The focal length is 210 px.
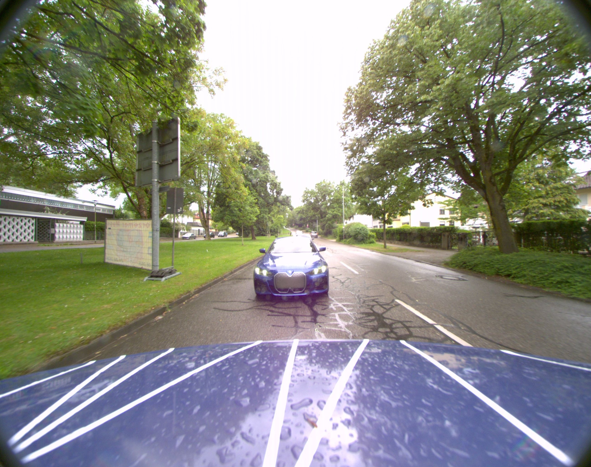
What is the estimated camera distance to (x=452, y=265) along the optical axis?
953cm

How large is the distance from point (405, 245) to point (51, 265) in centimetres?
2530

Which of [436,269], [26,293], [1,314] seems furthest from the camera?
[436,269]

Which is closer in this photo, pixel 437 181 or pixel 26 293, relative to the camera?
pixel 26 293

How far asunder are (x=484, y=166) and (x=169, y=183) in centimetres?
1157

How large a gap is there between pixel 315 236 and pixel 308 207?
6.98 metres

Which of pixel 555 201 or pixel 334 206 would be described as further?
pixel 334 206

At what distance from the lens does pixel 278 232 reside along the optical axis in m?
60.5

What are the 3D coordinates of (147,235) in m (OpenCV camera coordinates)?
(-5.14, 0.00, 7.14)

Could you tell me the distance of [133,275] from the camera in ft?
23.2

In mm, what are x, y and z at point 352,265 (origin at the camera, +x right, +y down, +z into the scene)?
(2765, 1462, 10231)

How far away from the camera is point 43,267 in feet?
26.0

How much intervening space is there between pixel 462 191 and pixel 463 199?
46 centimetres

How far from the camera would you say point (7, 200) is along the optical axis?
23410 millimetres

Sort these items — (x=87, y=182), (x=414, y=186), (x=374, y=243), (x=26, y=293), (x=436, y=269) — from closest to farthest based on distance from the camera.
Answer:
(x=26, y=293), (x=436, y=269), (x=414, y=186), (x=87, y=182), (x=374, y=243)

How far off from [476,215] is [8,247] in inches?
1678

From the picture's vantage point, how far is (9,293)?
16.0ft

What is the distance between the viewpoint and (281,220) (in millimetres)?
61130

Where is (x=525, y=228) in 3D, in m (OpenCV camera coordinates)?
(11.96, -0.41, 10.85)

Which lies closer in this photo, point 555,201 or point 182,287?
point 182,287

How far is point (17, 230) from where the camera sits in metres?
19.7

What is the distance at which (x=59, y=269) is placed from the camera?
24.8ft

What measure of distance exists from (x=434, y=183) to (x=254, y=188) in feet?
83.2
